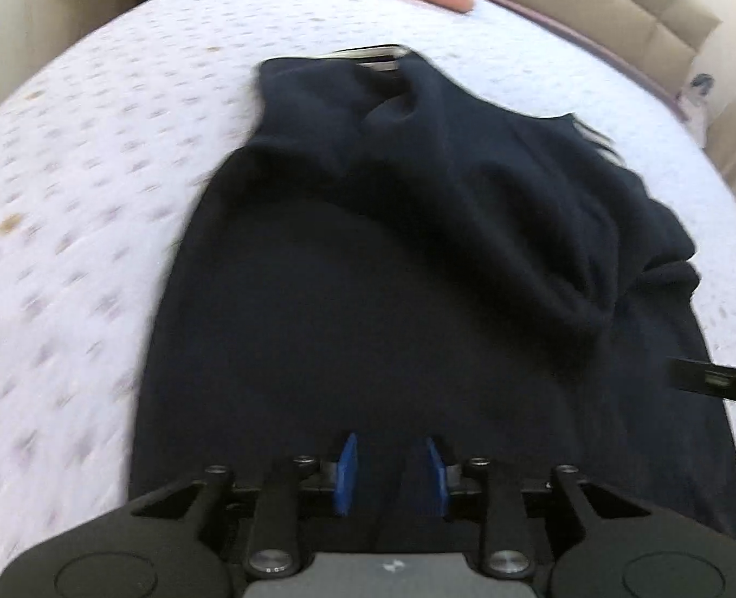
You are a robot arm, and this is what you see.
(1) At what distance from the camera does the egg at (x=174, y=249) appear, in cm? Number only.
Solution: no egg visible
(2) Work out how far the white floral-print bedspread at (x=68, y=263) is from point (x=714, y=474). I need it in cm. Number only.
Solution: 51.4
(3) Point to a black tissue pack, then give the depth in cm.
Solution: no black tissue pack visible
